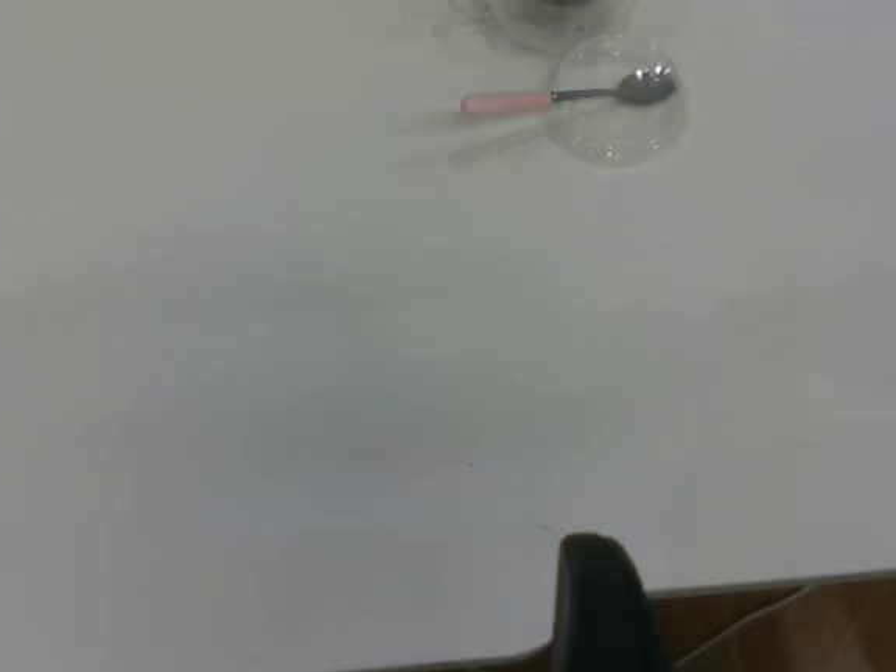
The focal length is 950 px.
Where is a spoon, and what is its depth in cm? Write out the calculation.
Pixel: (644, 86)
Edge pixels: (466, 113), (674, 81)
Apparent size = √((674 - 466)² + (113 - 81)²) = 210 px
Actual size ≈ 12.8 cm
Distance = focal length · actual size / apparent size = 950 · 12.8 / 210 = 57.9 cm
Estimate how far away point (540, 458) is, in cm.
48.9
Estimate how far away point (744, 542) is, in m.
0.469
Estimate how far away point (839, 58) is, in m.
0.590
